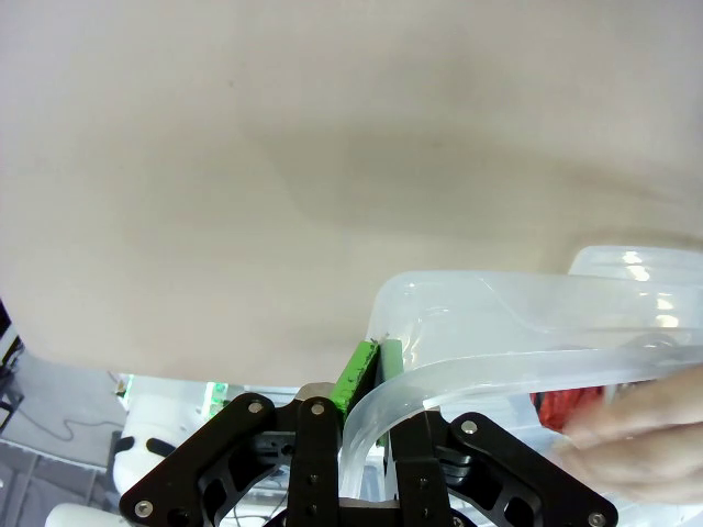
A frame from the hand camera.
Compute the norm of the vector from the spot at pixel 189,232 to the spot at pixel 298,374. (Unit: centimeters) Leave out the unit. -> 20.6
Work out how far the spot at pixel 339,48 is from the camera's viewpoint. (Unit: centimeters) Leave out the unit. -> 25.0
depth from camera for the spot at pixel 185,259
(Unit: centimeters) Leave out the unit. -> 34.0
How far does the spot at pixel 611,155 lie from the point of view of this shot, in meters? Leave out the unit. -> 0.302
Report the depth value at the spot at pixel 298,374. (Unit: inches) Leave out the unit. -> 17.2
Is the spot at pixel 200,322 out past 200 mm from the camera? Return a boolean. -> True
